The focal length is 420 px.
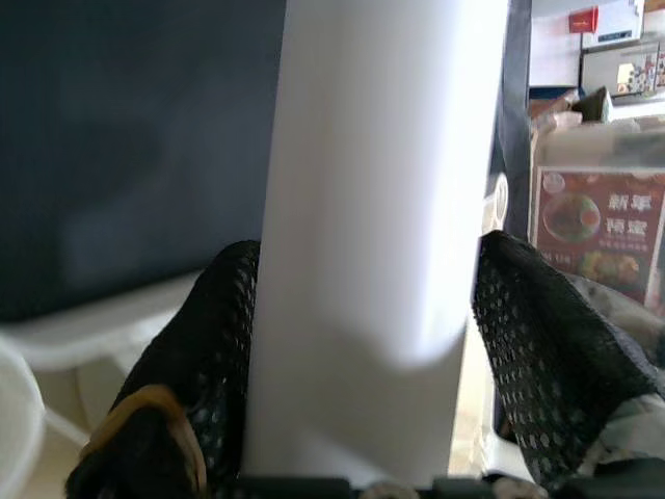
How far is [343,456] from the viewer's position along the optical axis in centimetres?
6.2

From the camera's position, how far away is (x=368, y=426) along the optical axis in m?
0.06

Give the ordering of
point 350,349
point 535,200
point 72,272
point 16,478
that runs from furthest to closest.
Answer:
point 535,200 → point 72,272 → point 16,478 → point 350,349

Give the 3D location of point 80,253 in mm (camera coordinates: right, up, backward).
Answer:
(-94, -4, -150)

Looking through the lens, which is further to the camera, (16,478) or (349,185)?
(16,478)

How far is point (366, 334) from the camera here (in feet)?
0.20

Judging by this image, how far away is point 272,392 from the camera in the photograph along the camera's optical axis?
6.4 centimetres

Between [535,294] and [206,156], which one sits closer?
[535,294]

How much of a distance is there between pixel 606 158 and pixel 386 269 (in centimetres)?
86.3

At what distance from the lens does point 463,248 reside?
6.6 cm

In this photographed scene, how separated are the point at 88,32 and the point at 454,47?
0.466ft

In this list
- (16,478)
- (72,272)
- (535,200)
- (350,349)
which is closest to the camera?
(350,349)

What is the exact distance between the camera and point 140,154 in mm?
166

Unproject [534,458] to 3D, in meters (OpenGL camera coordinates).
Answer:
(0.032, -0.035, -0.065)

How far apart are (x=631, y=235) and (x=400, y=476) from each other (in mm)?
857

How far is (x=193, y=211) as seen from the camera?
0.19m

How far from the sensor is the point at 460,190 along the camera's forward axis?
66mm

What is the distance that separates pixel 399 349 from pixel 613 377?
2.9 centimetres

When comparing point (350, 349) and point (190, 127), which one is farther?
point (190, 127)

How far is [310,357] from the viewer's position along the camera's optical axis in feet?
0.20

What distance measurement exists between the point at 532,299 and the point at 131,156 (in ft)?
0.50

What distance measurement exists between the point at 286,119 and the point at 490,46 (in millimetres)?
36

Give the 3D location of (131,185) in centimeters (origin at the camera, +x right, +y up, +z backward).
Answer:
(-8.2, 2.2, -16.4)
